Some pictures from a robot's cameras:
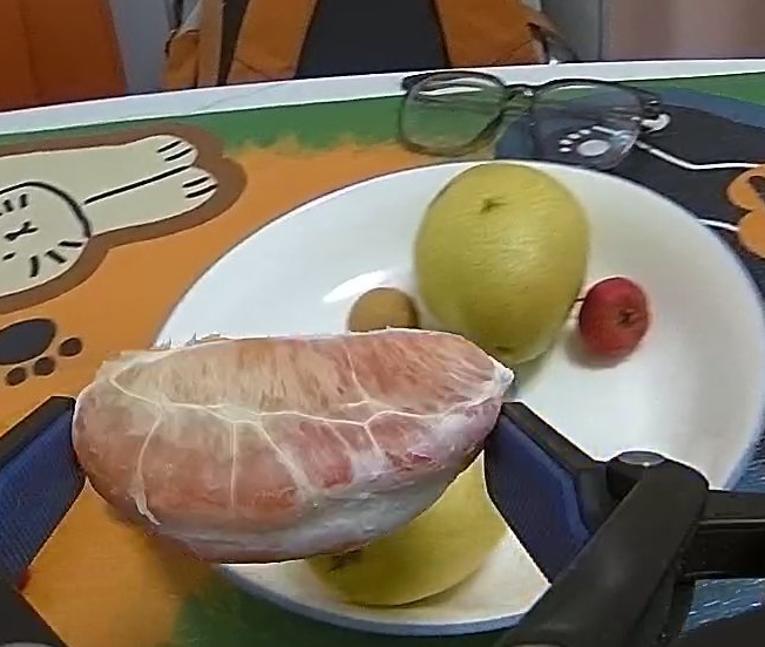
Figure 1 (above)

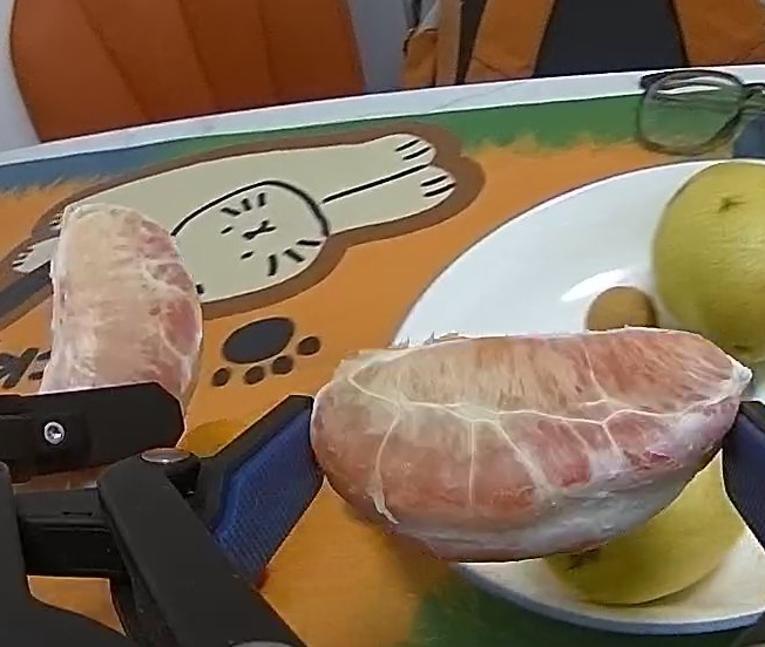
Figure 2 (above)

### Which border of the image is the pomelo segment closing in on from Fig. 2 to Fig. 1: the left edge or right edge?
left edge

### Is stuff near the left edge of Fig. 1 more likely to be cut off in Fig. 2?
no

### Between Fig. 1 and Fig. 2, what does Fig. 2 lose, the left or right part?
right

